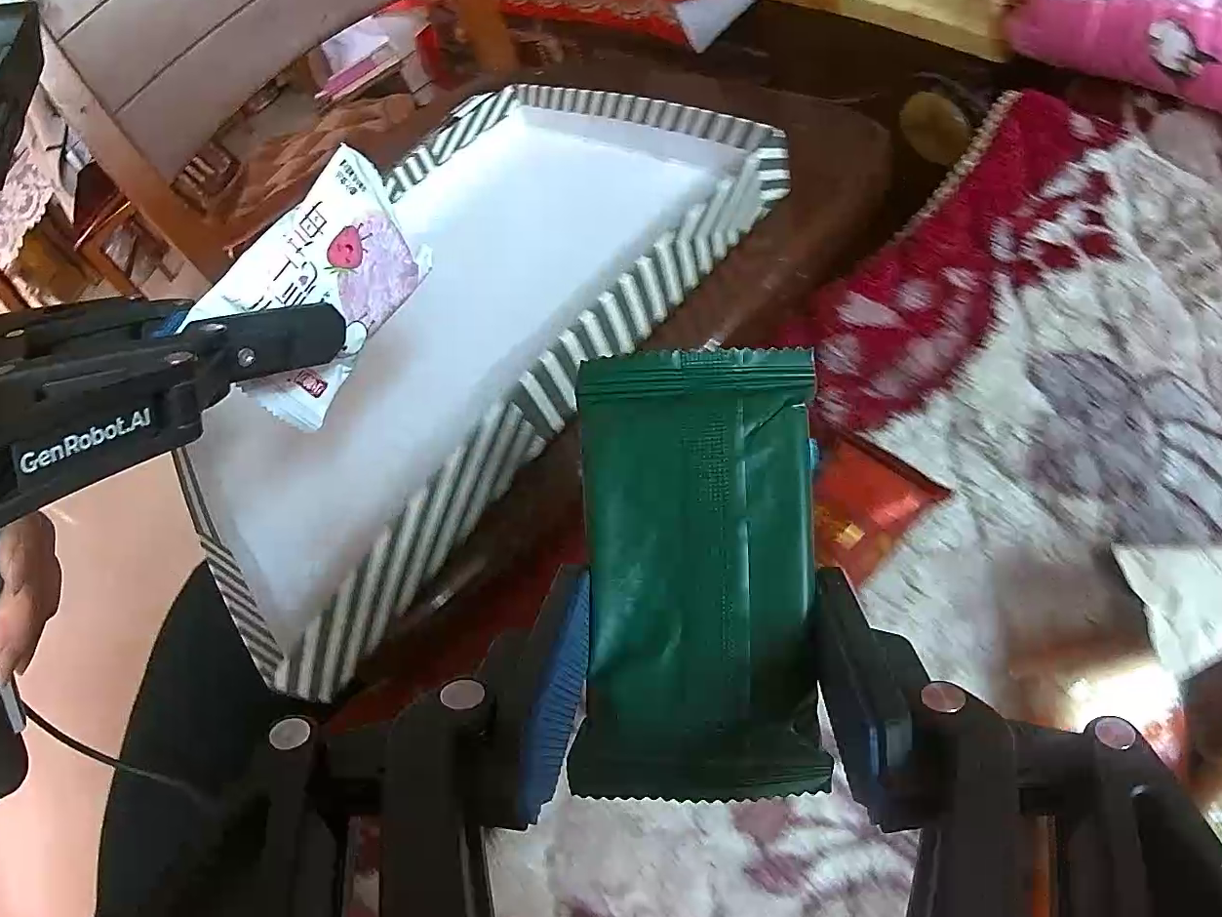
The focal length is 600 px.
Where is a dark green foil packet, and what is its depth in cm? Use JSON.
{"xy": [702, 691], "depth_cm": 10.5}
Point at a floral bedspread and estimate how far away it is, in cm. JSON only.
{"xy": [1086, 343], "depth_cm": 23.3}
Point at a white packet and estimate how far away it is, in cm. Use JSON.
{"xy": [339, 246], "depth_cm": 15.9}
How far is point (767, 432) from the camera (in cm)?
12.1
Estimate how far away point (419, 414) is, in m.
0.258
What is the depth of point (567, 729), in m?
0.089
